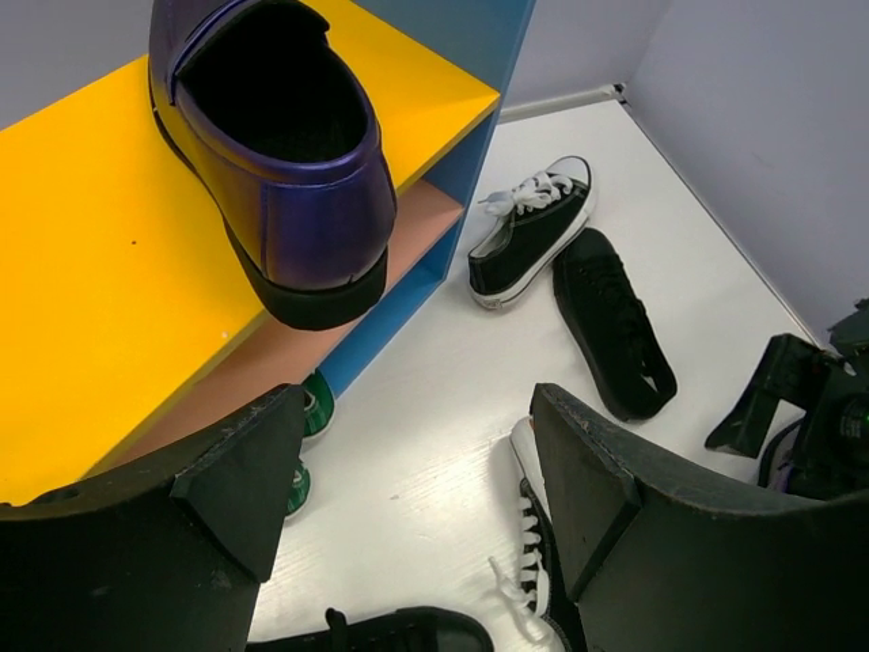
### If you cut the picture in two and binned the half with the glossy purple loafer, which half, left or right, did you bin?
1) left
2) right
1) left

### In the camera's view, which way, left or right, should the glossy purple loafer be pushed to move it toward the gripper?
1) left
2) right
2) right

